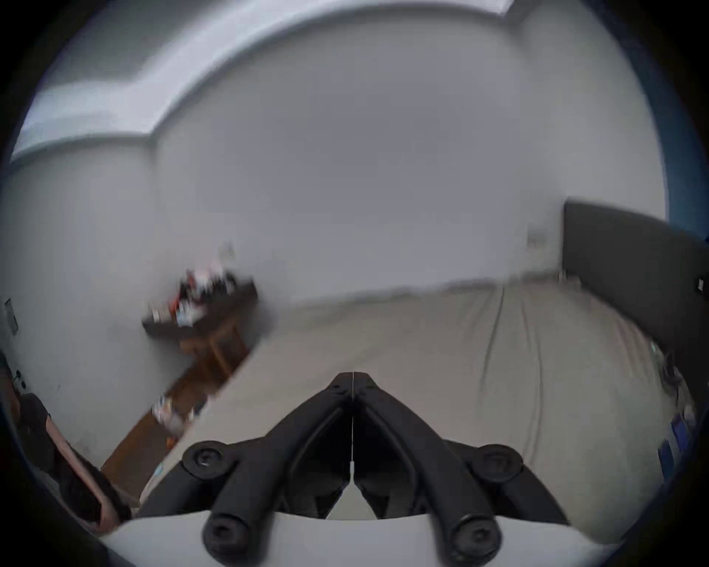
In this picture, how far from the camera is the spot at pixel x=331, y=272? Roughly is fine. 133cm.
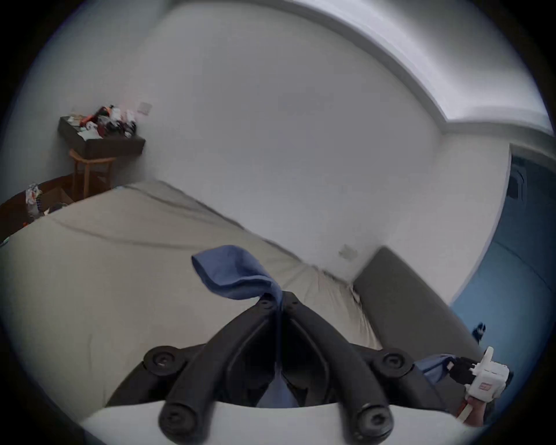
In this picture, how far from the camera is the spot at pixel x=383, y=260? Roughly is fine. 121cm.
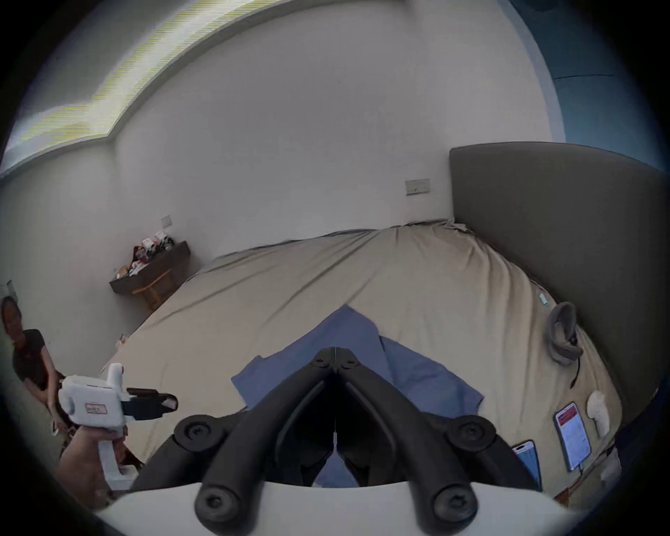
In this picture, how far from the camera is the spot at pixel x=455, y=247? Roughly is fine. 86cm.
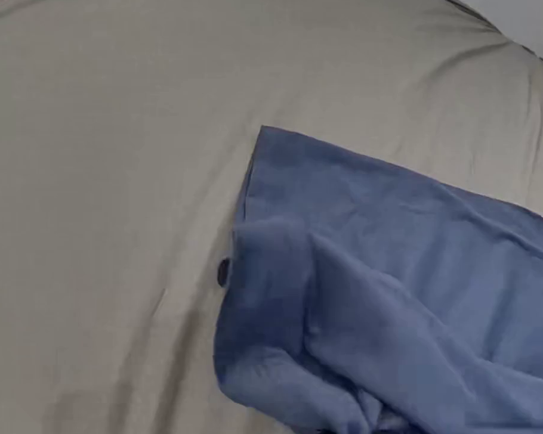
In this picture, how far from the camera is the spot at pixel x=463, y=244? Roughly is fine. 27cm.
